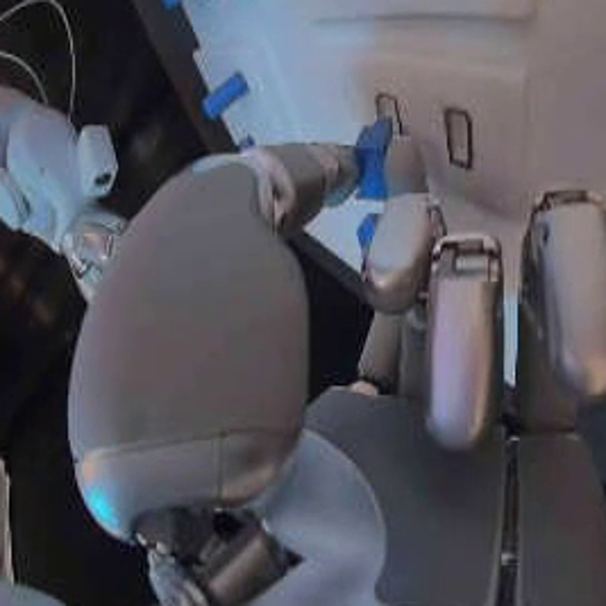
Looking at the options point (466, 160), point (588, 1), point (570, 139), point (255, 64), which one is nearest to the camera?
point (588, 1)

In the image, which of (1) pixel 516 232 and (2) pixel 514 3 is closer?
(2) pixel 514 3

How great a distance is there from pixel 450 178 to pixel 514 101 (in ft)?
0.153

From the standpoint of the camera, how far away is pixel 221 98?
210 millimetres

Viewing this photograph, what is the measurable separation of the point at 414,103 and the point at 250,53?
5.82 inches

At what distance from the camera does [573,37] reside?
0.158 feet

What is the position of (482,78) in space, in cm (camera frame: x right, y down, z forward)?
(6.0, -5.8, 7.9)

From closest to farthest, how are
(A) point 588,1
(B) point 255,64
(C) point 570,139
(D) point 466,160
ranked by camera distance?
(A) point 588,1, (C) point 570,139, (D) point 466,160, (B) point 255,64

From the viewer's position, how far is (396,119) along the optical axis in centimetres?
12.4

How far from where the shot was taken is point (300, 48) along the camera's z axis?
0.489 ft

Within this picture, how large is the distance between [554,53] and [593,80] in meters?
0.013

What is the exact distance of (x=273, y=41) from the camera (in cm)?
16.5

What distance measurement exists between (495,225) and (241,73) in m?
0.214

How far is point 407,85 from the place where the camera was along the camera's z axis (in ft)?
0.349

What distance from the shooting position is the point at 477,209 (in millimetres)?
119

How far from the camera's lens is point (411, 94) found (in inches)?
4.23

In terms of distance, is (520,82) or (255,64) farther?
(255,64)

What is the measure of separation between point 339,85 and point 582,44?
118 millimetres

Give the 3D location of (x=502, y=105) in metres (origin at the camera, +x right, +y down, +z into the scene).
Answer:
(0.067, -0.050, 0.079)

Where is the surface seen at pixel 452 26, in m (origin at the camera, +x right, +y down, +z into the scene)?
(0.050, -0.073, 0.077)

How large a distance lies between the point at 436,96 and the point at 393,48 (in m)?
0.025

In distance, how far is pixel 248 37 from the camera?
0.185 metres
